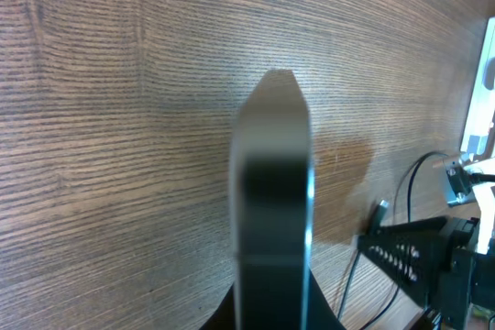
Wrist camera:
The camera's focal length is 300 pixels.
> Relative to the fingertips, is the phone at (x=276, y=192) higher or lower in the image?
Higher.
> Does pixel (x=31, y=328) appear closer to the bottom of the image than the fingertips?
Yes.
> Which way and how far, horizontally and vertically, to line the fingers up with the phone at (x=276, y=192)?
1mm right / 45mm up.
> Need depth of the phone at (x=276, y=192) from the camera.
52mm.
